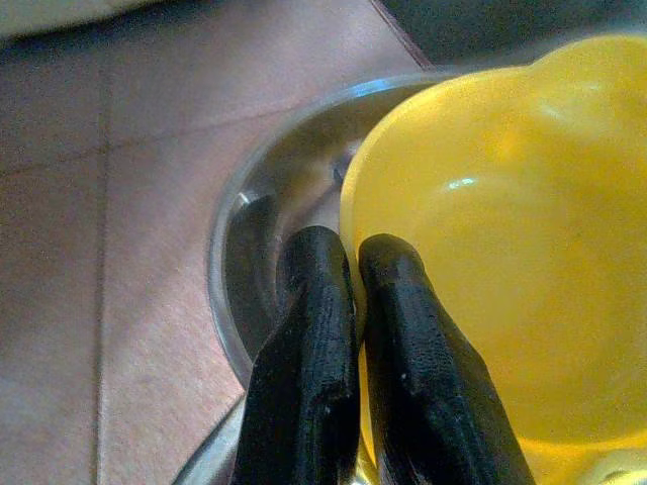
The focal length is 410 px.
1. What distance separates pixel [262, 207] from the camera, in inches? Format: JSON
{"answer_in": 6.8}
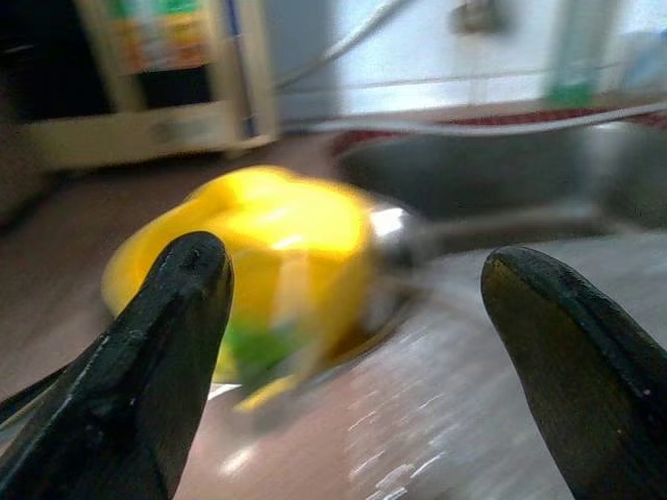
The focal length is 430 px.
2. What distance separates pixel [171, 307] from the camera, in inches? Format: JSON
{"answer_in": 2.8}
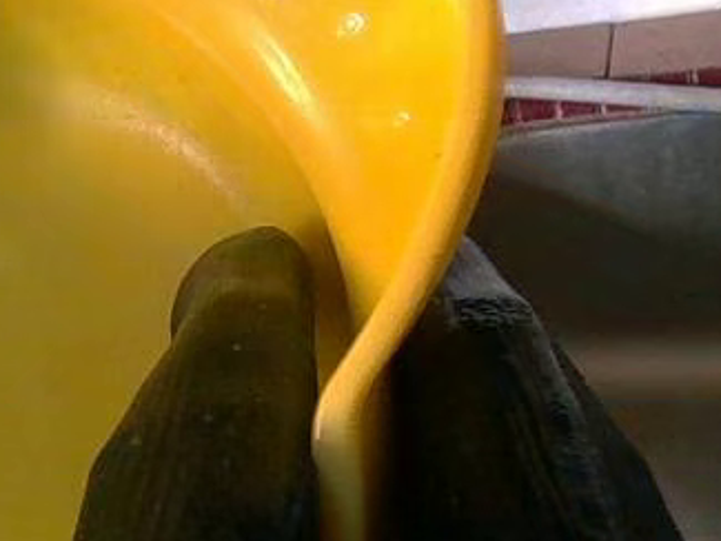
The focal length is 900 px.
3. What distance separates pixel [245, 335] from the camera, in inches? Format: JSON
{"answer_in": 2.7}
